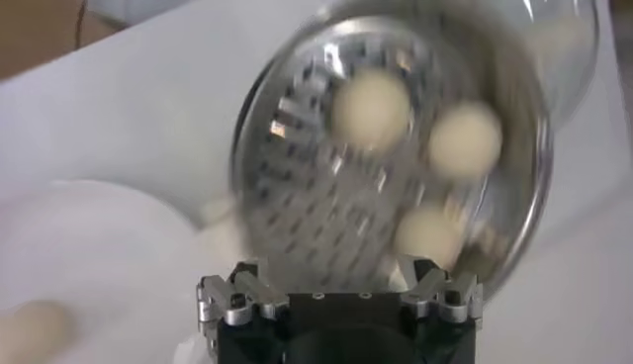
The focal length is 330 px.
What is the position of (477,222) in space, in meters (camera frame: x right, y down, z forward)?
(0.177, 0.038, 0.362)

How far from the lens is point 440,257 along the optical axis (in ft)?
1.09

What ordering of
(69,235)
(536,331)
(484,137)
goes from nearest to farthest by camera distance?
(484,137), (69,235), (536,331)

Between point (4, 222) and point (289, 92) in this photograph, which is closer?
point (289, 92)

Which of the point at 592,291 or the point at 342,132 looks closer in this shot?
the point at 342,132

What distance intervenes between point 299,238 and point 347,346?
7.94 inches

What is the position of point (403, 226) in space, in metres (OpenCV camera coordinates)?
(0.090, 0.040, 0.348)

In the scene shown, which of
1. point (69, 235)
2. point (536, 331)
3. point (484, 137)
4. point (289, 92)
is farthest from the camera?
point (536, 331)

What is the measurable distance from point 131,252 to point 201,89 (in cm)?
22.7

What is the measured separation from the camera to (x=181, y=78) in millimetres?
403

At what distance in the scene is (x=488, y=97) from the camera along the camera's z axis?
1.121 feet

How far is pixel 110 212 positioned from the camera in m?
0.39

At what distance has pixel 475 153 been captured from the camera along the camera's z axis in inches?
13.11

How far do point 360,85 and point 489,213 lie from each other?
20.2cm

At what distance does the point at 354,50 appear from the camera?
1.013ft

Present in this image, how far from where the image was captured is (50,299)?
1.305ft

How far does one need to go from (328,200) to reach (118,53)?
305 mm

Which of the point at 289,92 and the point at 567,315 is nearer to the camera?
the point at 289,92

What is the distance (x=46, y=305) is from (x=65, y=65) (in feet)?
0.95

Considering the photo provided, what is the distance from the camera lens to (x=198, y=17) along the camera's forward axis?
0.40 metres

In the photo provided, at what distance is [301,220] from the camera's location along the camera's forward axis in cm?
32.5

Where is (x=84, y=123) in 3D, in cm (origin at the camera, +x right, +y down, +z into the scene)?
(-27.8, -7.7, 38.2)

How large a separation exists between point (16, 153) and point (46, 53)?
73.6 centimetres
